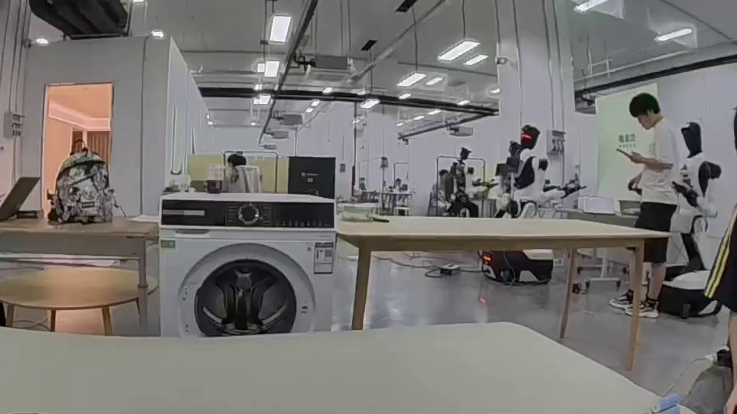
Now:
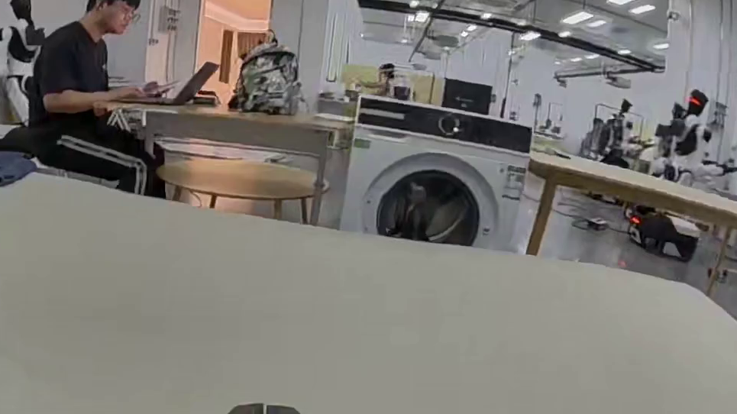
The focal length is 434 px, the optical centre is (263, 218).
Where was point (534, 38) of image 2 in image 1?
[375, 104]
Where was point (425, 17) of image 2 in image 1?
[267, 99]
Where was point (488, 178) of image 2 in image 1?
[297, 258]
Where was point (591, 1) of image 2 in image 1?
[423, 61]
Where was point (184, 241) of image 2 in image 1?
out of view
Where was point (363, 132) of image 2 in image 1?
[168, 233]
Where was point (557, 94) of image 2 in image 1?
[401, 153]
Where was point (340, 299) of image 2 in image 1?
[103, 409]
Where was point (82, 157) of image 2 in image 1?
out of view
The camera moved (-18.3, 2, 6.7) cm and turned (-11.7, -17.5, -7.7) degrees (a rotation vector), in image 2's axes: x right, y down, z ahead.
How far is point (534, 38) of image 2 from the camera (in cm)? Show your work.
Same point in image 1: (375, 104)
Lens distortion: too large to triangulate
Depth by eye: about 661.4 cm
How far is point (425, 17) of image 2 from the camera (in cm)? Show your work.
Same point in image 1: (267, 99)
Lens distortion: too large to triangulate
Depth by eye: about 743.4 cm
